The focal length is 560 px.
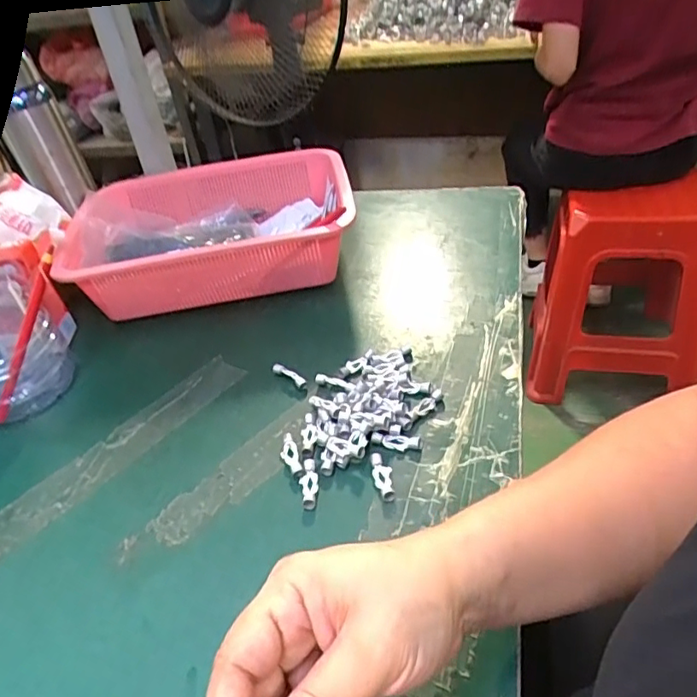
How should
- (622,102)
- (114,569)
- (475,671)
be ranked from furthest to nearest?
(622,102) → (114,569) → (475,671)

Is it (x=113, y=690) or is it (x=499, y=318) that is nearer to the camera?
(x=113, y=690)

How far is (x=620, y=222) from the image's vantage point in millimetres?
1154

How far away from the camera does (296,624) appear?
0.217 metres

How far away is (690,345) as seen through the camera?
4.281 ft

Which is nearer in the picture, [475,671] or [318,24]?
[475,671]

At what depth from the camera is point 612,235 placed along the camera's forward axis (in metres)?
1.171

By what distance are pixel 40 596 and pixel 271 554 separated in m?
0.149

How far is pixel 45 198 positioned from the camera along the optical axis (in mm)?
559

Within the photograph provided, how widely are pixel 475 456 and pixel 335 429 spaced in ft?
0.340

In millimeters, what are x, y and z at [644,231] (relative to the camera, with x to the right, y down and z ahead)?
(604, -238, 1150)

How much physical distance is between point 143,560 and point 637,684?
0.972 ft

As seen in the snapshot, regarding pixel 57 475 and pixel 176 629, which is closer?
pixel 176 629

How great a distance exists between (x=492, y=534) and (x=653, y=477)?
0.096m

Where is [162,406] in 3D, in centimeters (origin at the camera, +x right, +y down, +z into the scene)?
(-15.9, 4.9, 48.3)

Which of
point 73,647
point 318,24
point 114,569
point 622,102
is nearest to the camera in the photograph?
point 73,647

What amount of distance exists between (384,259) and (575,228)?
74.9 centimetres

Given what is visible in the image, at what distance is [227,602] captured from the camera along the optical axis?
0.340 metres

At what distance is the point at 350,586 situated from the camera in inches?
8.72

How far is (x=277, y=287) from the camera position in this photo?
0.569 m

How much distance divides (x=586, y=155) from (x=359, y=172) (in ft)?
3.582

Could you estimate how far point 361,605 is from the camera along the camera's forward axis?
0.708 ft

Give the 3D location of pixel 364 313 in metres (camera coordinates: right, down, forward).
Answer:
(0.015, -0.034, 0.548)
